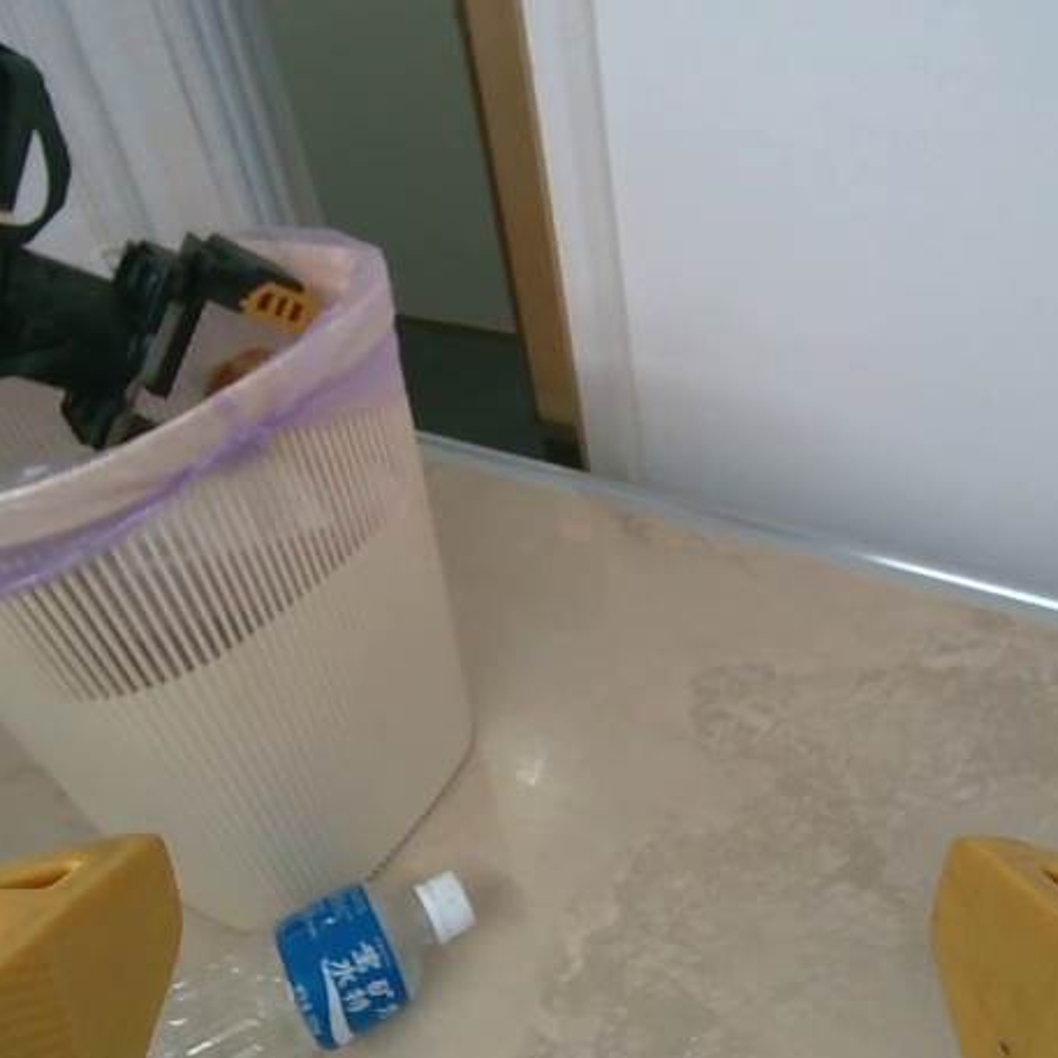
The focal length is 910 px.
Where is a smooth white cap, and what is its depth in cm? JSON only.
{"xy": [443, 897], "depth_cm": 45.1}
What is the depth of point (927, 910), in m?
0.452
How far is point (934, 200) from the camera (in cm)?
58.3
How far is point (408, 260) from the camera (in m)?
3.010
